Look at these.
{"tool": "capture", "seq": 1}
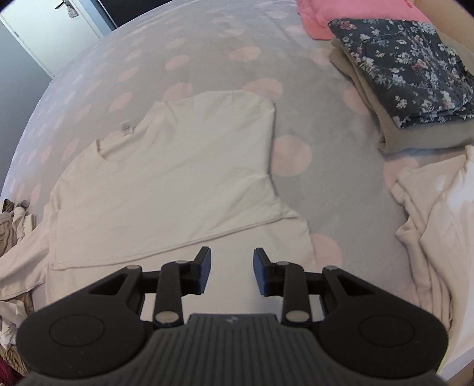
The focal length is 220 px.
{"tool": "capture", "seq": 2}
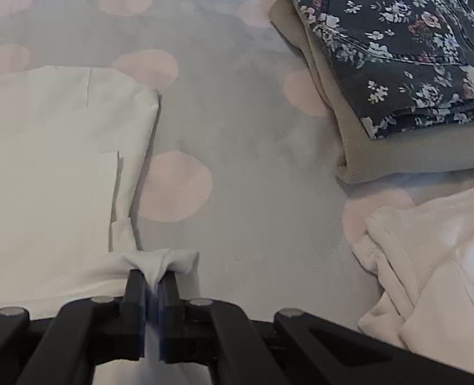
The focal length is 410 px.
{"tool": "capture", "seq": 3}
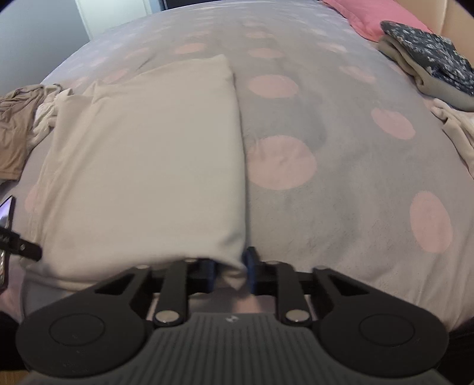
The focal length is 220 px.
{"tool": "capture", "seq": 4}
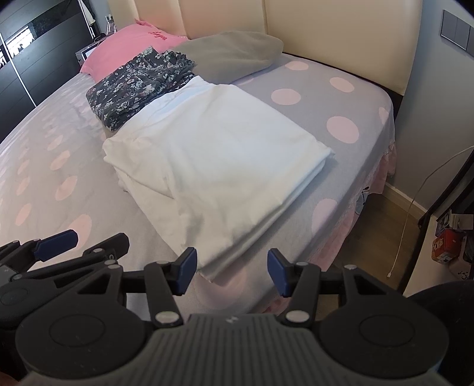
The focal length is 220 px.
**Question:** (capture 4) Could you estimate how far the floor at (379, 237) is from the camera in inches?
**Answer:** 28.7 in

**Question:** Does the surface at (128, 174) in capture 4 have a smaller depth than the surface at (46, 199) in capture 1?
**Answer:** yes

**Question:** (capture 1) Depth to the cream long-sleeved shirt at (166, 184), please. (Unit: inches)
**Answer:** 13.5 in

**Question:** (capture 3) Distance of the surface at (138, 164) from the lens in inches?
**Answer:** 7.8 in

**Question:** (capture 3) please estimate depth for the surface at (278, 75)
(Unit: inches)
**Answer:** 12.4 in

